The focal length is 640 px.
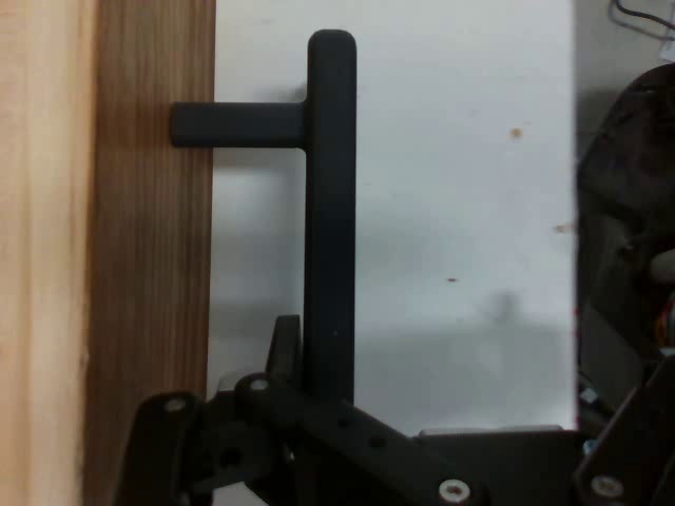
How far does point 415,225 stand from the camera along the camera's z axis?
247mm

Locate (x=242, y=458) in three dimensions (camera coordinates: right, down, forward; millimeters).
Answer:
(-19, 40, 125)

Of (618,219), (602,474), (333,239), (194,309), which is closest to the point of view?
(602,474)

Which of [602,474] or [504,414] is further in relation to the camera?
[504,414]

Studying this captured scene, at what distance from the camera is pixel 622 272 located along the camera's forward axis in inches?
24.56

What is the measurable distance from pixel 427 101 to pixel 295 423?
0.17 meters

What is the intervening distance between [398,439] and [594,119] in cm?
76.3

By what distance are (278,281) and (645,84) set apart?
0.57 meters

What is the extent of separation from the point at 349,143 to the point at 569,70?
0.386 feet

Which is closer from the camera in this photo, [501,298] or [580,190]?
[501,298]

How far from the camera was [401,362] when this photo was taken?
24.1cm

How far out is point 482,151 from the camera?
0.813 feet

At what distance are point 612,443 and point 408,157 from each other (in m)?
0.16

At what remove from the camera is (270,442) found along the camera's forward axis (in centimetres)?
12.6

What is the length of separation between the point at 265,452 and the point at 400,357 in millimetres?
122

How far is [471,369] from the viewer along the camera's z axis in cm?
24.0

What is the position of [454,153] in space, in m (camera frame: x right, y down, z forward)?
(0.045, -0.039, 0.249)

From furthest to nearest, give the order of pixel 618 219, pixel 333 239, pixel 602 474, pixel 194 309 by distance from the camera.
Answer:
1. pixel 618 219
2. pixel 194 309
3. pixel 333 239
4. pixel 602 474

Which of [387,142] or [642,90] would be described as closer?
[387,142]

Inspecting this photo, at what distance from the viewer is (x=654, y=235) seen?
0.63 metres

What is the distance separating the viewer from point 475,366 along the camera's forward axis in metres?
0.24

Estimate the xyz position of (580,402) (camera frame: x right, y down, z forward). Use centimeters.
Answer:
(23.5, 14.6, 62.5)

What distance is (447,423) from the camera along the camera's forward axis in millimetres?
238
